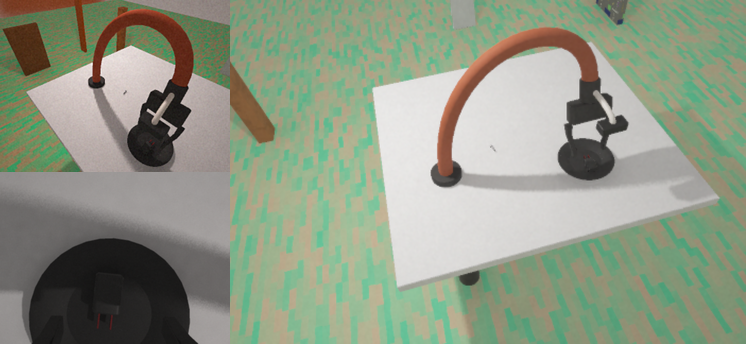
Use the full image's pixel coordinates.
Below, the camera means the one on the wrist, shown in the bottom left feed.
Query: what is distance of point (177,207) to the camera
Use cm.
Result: 19.0 centimeters
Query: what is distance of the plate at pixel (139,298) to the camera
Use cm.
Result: 18.3 centimeters
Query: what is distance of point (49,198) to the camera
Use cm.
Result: 17.7 centimeters
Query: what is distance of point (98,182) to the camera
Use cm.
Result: 18.2 centimeters
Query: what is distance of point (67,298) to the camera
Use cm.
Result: 17.5 centimeters
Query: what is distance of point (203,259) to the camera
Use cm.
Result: 19.3 centimeters
